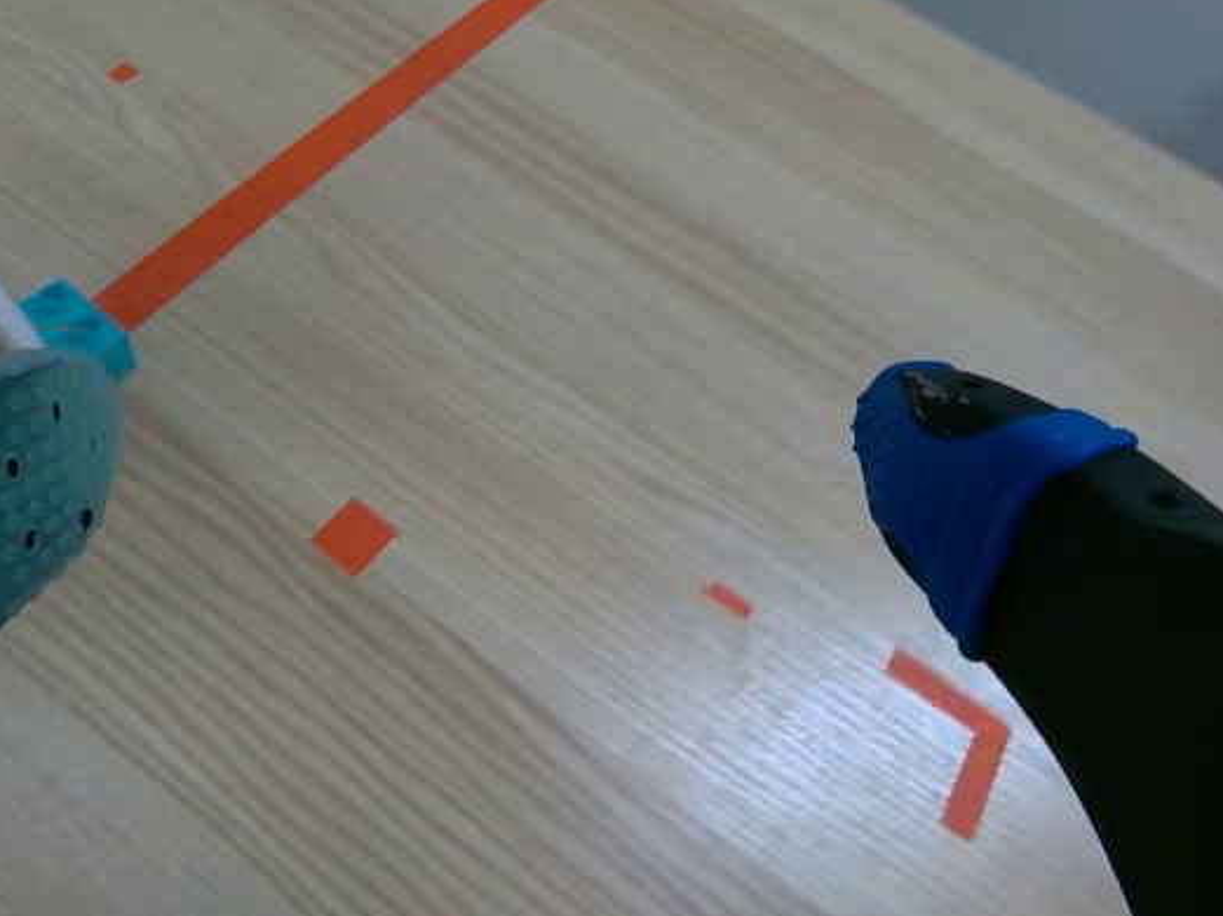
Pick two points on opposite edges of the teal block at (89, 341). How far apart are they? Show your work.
True span ≈ 3.9 cm
Opposite edges: (35, 292), (127, 375)
Span in pixels = sqrt((127 - 35)^2 + (375 - 292)^2) = 124 px
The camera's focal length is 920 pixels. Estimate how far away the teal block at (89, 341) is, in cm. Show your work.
Distance = focal length * true span / span in pixels = 920 * 3.9 / 124 = 28.9 cm
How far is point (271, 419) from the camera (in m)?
0.298
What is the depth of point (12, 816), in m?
0.232
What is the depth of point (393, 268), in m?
0.336
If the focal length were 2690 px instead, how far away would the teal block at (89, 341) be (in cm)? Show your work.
Distance = focal length * true span / span in pixels = 2690 * 3.9 / 124 = 84.6 cm
